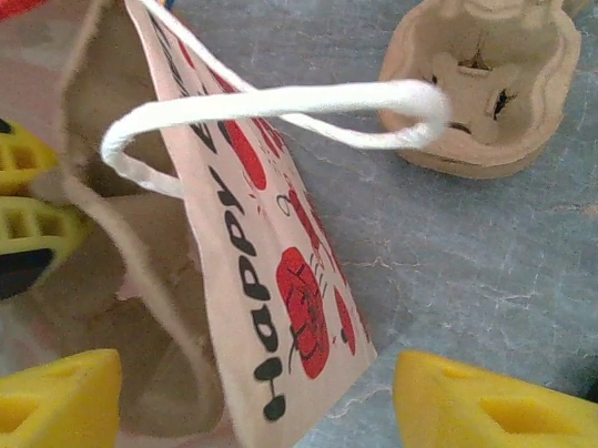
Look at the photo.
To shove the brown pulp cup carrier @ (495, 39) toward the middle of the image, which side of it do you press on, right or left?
right
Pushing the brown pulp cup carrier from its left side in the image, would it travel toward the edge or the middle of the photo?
the edge
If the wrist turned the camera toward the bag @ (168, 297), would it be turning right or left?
left
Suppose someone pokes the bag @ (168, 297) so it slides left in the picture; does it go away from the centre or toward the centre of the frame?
away from the centre
